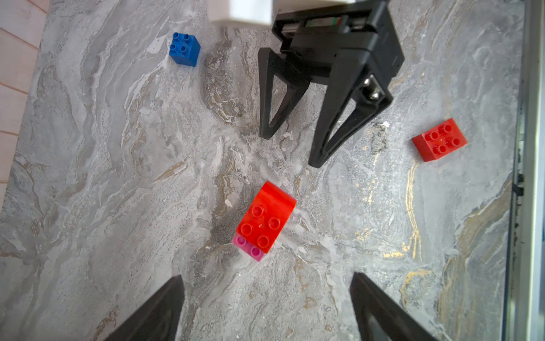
Q: Judging by the image, how wide do you think the red lego brick at [443, 139] is? A rough figure will do.
A: 31 millimeters.
Q: Find the depth of the red lego brick at [443, 139]. A rough figure will do.
A: 216 millimeters.
